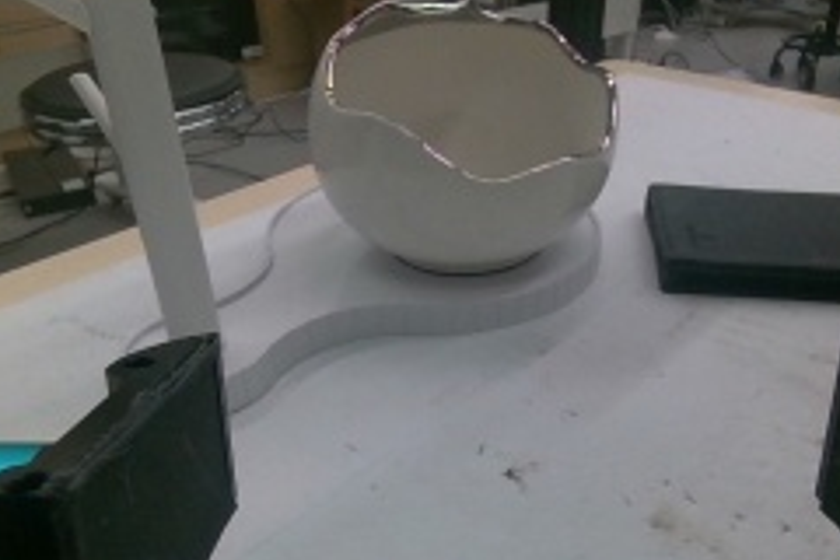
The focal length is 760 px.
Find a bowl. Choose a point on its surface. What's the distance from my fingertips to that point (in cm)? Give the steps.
Where the fingertips would meet: pixel (523, 418), depth ≈ 11.4 cm
Bowl: pixel (463, 141), depth ≈ 38.6 cm
Forward = object depth − fingertip depth = 38.6 − 11.4 = 27.2 cm
Right of the fingertips ≈ -0.7 cm
Down from the fingertips ≈ -12.2 cm
Straight-line distance = √(forward² + right² + down²) = √(27.2² + (-0.7)² + (-12.2)²) = 29.8 cm
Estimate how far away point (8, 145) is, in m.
2.162
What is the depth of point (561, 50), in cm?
35.9
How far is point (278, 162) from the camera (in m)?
2.281
